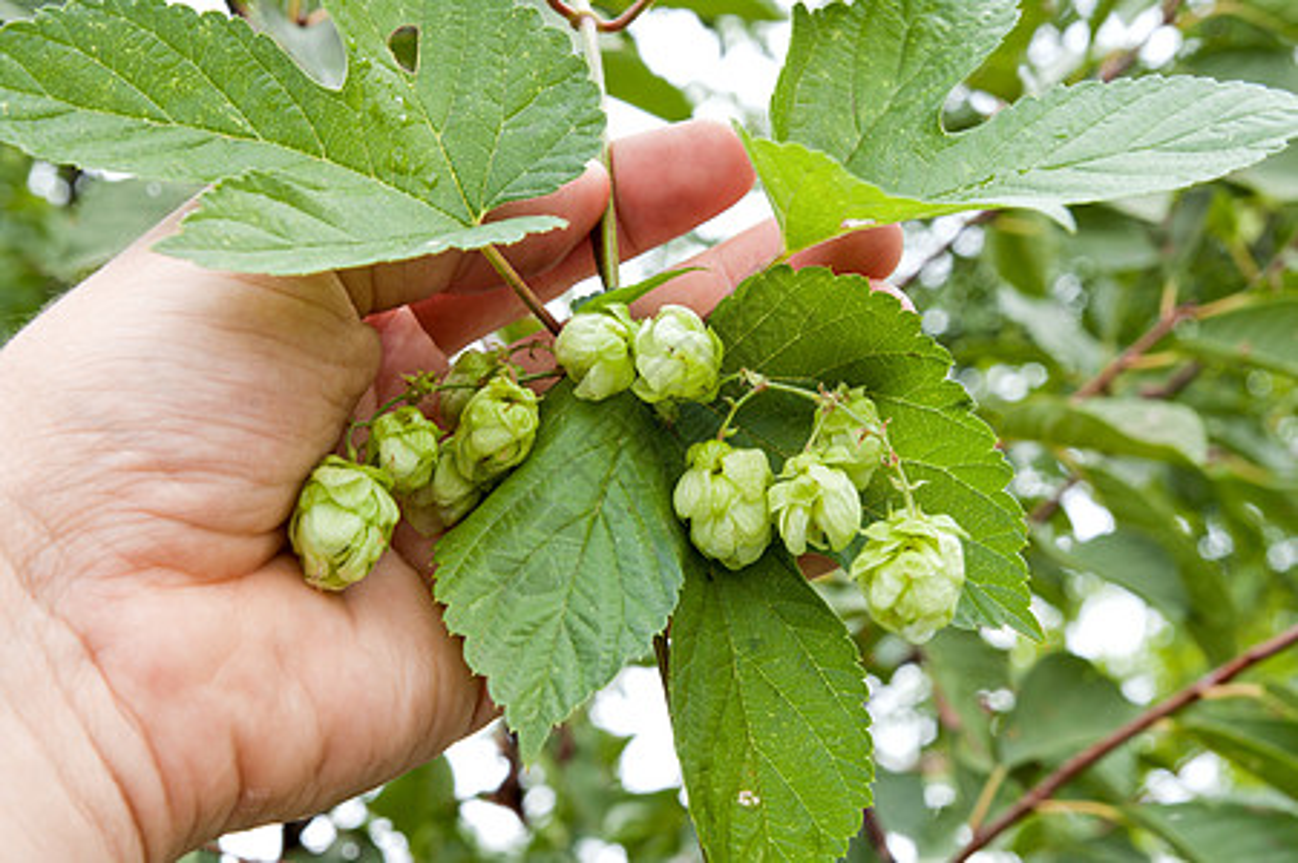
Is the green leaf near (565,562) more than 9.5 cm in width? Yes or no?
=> no
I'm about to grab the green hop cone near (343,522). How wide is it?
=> 1.8 cm
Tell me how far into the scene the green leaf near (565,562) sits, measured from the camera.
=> 32.8 cm
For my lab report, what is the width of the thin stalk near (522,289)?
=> 0.2 cm
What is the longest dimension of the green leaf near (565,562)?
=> 6.7 cm
